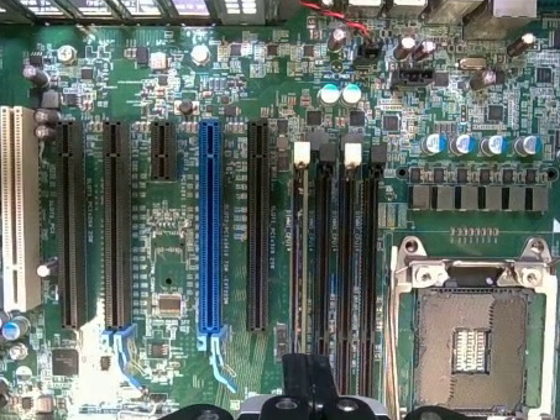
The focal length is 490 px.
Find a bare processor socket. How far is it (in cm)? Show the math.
Location: (476, 346)
Opposite edges: (410, 327), (556, 330)
Size in pixels = sqrt((556 - 410)^2 + (330 - 327)^2) = 146 px
Actual size: about 6.6 cm
Distance from the camera = focal length * actual size / size in pixels = 490 * 6.6 / 146 = 22.2 cm
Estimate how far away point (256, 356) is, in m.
0.218
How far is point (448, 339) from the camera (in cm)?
21.5
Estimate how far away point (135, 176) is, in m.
0.215
